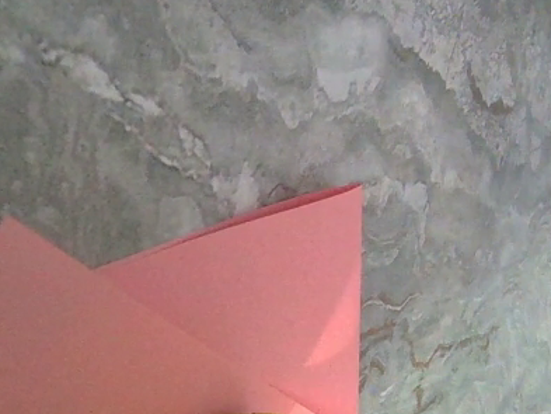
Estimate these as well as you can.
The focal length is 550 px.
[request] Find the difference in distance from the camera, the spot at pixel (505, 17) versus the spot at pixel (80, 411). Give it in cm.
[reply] 9.8 centimeters
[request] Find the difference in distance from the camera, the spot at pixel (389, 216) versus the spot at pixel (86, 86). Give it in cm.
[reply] 6.1 centimeters
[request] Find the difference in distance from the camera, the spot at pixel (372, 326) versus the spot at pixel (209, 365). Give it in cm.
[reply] 4.6 centimeters
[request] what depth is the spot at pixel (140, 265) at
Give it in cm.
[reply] 7.3 centimeters
